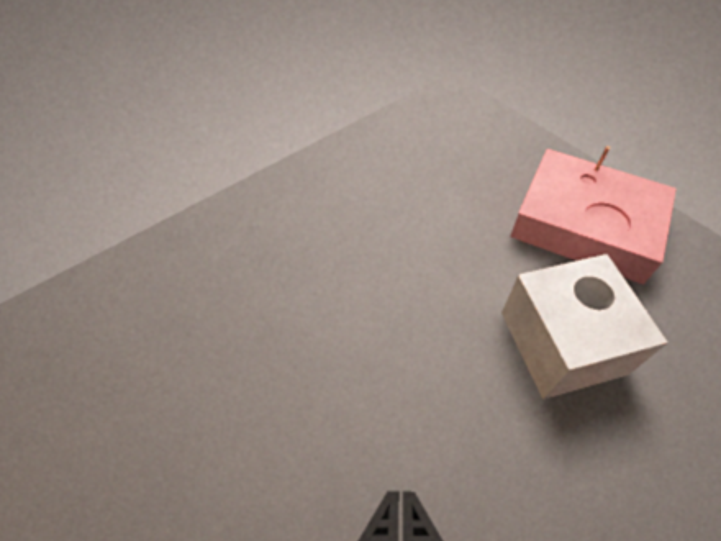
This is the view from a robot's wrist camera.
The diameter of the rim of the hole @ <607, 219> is 1.7 inches.
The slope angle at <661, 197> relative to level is 0 degrees.
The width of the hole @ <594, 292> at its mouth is 1.2 inches.
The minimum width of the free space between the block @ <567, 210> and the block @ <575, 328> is 1.4 inches.
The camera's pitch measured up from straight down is 37 degrees.
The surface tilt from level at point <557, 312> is 0 degrees.
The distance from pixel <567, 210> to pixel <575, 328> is 5.6 inches.
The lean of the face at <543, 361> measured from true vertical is 0 degrees.
